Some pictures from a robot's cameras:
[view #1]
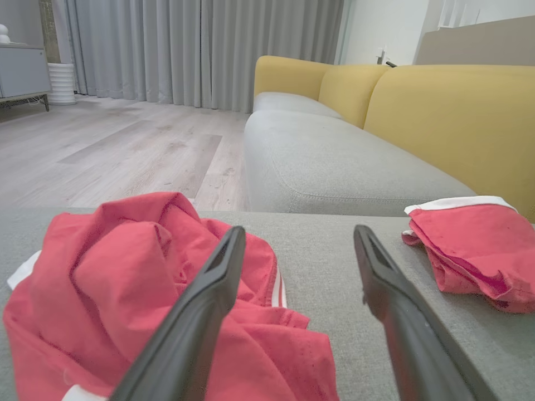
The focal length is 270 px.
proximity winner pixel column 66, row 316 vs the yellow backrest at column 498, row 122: Pixel column 66, row 316
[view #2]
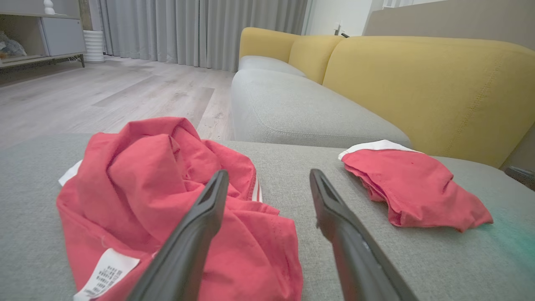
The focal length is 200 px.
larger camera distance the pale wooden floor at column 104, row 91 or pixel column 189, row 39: Pixel column 189, row 39
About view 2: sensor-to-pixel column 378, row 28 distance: 1.4 m
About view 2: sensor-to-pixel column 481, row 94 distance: 0.6 m
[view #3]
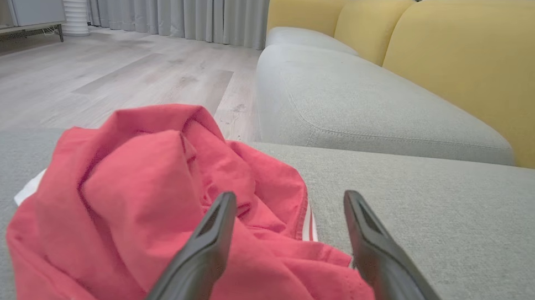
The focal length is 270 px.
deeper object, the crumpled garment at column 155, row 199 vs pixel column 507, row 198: Pixel column 507, row 198
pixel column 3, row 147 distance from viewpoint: 0.3 m
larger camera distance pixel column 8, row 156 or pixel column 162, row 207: Pixel column 8, row 156
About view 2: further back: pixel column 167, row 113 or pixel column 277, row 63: Pixel column 277, row 63
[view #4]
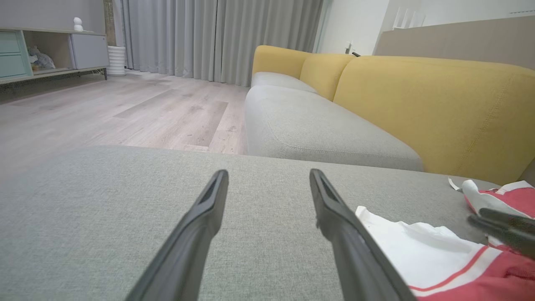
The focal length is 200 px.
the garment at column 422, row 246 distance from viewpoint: 0.2 m
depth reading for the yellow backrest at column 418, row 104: 0.8 m
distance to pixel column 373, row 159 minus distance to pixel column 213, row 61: -2.6 m
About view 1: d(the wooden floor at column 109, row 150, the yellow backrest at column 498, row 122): 1.8 m
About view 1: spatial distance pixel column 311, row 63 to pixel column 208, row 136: 1.2 m
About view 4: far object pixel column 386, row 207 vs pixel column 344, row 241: Pixel column 386, row 207
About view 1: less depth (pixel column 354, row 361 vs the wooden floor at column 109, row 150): Pixel column 354, row 361
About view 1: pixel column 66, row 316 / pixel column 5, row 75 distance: 2.6 m
